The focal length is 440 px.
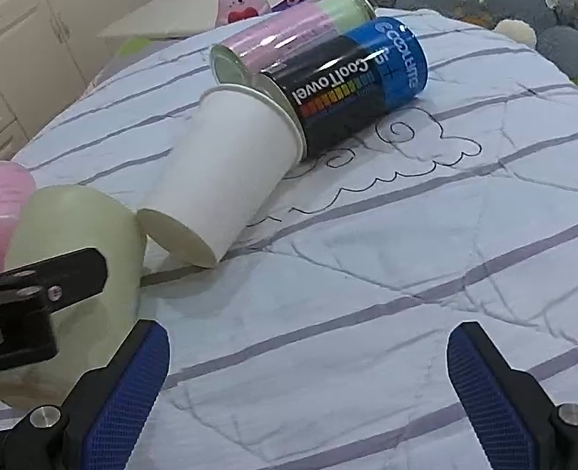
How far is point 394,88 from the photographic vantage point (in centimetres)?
27.0

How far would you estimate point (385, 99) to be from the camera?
27.2 centimetres

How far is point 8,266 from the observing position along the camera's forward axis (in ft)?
0.605

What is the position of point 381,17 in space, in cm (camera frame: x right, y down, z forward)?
(6.4, -15.2, 27.8)

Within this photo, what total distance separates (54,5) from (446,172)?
2.012m

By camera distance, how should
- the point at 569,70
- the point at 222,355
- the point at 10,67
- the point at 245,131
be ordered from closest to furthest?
the point at 222,355 < the point at 245,131 < the point at 569,70 < the point at 10,67

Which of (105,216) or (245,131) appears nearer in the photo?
(105,216)

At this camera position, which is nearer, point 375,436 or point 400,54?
point 375,436

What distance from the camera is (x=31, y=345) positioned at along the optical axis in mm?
106

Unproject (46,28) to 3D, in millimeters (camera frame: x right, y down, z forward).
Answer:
(-1095, -898, 1591)

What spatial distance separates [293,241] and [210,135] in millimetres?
72

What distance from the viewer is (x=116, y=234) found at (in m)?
0.208

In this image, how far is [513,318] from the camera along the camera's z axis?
0.175m

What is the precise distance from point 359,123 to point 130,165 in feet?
0.595

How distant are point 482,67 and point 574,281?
0.209 metres

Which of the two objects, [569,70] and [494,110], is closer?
[494,110]

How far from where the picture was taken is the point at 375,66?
259 millimetres

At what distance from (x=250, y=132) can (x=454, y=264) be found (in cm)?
12.5

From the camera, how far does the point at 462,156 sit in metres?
0.253

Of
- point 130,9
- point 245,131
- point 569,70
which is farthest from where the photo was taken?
point 130,9

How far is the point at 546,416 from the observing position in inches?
2.81

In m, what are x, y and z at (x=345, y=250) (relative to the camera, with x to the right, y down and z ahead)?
(0.029, 0.008, 0.225)

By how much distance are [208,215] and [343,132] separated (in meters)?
0.110
